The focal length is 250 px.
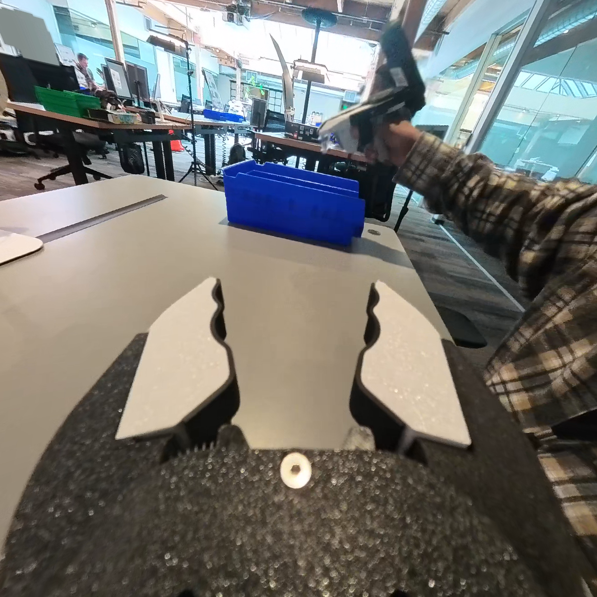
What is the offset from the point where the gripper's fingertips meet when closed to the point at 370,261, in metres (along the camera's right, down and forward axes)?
(0.142, -0.062, 0.347)

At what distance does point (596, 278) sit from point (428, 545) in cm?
36.1

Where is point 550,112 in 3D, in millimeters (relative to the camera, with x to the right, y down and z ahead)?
(2462, -1815, 2447)

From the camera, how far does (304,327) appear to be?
0.300 metres

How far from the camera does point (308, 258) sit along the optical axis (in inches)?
17.91

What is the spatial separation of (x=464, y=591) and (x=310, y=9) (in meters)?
3.922

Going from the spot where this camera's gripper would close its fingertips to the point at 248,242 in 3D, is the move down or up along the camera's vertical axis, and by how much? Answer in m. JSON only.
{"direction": "up", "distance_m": 0.096}

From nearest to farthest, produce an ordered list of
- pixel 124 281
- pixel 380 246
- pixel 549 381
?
pixel 549 381, pixel 124 281, pixel 380 246

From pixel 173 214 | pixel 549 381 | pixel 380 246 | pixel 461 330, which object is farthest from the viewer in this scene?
pixel 380 246

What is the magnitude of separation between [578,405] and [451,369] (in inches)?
9.74

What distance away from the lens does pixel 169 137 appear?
2422 millimetres

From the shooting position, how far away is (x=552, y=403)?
0.234 m

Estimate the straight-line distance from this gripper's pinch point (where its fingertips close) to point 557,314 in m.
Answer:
0.306

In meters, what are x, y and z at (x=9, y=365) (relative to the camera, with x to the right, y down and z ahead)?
(-0.233, 0.054, 0.202)

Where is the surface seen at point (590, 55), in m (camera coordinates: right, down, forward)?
(2.512, -2.087, 2.154)

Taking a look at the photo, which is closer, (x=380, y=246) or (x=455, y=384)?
(x=455, y=384)

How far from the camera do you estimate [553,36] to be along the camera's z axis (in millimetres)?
2484

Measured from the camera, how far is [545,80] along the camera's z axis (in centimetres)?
248.3

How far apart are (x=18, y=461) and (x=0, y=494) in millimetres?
17

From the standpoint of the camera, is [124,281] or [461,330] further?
[461,330]

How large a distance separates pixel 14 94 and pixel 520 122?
4866mm

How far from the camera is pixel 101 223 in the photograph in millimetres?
433

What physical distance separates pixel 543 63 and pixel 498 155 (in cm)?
81.9

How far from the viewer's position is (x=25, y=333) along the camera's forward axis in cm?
22.9

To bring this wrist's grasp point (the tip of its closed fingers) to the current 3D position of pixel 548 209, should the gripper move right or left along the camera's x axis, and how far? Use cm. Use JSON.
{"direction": "right", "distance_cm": 34.3}

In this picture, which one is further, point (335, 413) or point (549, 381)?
point (549, 381)

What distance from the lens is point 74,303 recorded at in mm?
269
